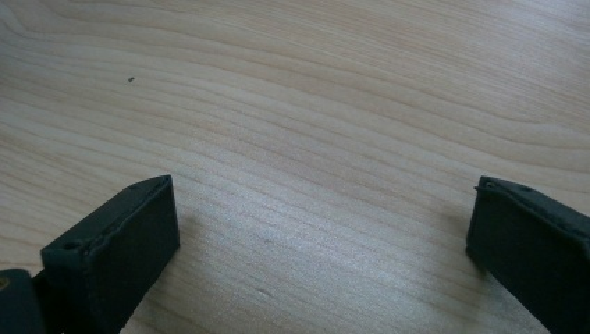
| depth to pixel (68, 192) | 104 mm |
| distance from camera to pixel (515, 266) | 68 mm |
| pixel (180, 205) distance from viewpoint | 102 mm |
| pixel (234, 64) depth value | 130 mm |
| lens-to-pixel (471, 17) distance | 143 mm |
| pixel (370, 103) depth | 120 mm |
| pixel (181, 137) z distance from camera | 114 mm |
